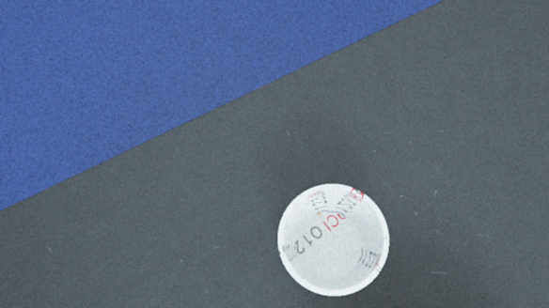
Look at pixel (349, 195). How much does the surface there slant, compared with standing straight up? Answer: 5 degrees
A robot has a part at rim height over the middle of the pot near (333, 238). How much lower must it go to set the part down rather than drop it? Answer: 69 millimeters
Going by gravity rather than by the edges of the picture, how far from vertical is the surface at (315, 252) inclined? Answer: 90 degrees
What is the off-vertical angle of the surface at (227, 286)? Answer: 90 degrees
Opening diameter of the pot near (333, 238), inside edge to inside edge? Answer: 99 millimeters
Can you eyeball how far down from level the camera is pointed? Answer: 73 degrees
